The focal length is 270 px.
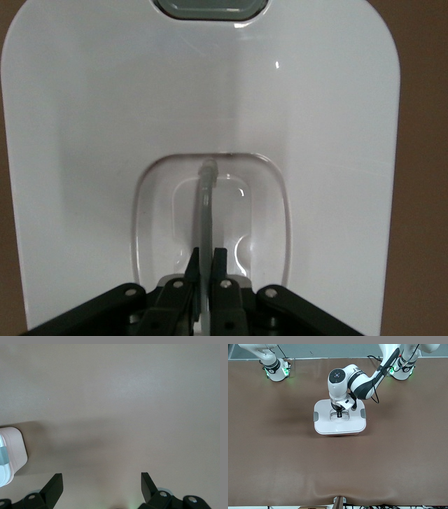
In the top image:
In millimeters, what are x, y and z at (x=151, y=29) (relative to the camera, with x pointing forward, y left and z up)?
(158, 44, 83)

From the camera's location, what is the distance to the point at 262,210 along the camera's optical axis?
0.17 meters

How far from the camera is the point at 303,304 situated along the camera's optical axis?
0.338 ft

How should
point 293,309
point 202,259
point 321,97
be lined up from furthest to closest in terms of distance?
point 321,97, point 202,259, point 293,309

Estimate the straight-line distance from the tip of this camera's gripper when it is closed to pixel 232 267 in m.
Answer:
0.02

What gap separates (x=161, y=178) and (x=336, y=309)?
152 mm

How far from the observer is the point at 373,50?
16.1 cm

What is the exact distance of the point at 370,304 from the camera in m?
0.19

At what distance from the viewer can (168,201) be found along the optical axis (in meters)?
0.17

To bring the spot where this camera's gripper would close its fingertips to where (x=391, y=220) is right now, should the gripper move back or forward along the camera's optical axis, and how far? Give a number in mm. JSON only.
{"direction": "forward", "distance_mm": 43}

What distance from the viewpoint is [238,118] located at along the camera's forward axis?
16.4 centimetres

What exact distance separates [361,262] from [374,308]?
0.123ft

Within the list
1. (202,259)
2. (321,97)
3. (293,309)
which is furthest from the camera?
(321,97)

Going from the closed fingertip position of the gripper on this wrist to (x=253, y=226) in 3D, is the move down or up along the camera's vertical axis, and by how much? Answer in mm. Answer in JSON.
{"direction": "up", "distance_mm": 26}

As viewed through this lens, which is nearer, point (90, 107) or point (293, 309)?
point (293, 309)

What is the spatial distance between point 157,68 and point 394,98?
146 millimetres

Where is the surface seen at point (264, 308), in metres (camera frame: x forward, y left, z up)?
(0.106, -0.015, -0.054)

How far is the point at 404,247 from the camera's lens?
8.48 inches

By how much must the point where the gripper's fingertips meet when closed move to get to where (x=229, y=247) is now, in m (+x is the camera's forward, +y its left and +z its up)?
(0.012, -0.012, 0.012)

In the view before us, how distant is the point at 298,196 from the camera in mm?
172

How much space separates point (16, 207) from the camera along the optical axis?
174 millimetres

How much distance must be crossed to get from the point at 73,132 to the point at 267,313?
150 millimetres

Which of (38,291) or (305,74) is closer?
(305,74)

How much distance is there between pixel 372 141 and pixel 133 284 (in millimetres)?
158

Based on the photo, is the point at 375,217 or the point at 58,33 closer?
the point at 58,33

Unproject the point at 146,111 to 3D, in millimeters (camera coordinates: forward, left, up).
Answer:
(164, 48, 36)

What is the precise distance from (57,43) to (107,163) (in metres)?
0.08
